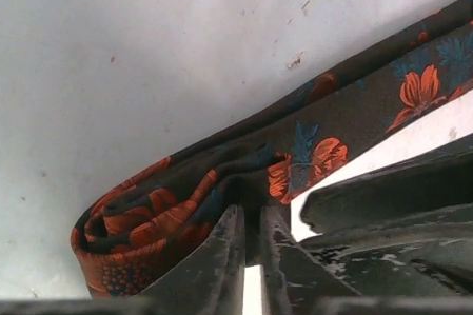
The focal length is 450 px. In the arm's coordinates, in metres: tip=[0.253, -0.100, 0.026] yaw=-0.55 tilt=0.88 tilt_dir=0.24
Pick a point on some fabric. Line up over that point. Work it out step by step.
Fabric: pixel (261, 160)
Where the gripper would land: (249, 214)
Offset right in the image: about 0.006 m
Offset up in the image: about 0.018 m
Image right, in the arm's axes = (cos(yaw), sin(yaw)) = (cos(-0.55), sin(-0.55)) = (0.853, -0.523)
Image up, in the arm's axes = (-sin(yaw), cos(yaw)) = (0.523, 0.853)
Move = offset right * image right + offset up * image up = 0.006 * (0.853, -0.523) + 0.018 * (0.523, 0.853) = (0.015, 0.012) m
Goal = tip + move = (0.253, -0.100) + (0.015, 0.012) = (0.268, -0.088) m
Distance to move = sqrt(0.015^2 + 0.012^2) = 0.019 m
Already lined up (within 0.02 m)? 0.019 < 0.02, so yes
